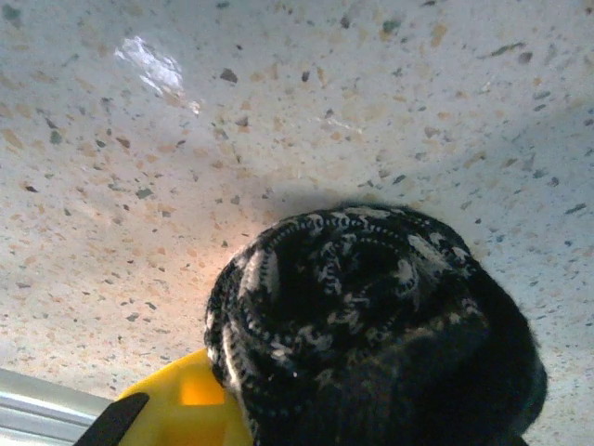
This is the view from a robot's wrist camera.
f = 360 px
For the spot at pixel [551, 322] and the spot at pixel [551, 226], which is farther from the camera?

The spot at pixel [551, 322].

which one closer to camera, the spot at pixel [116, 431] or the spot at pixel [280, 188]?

The spot at pixel [116, 431].

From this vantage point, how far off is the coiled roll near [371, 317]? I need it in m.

About 0.073 metres.

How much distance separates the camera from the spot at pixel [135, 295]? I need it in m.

About 0.109 metres.

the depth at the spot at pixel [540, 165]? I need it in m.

About 0.079 metres.

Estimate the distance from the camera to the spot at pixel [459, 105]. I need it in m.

About 0.069 metres.

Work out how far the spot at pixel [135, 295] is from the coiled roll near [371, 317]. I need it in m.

About 0.073 metres.

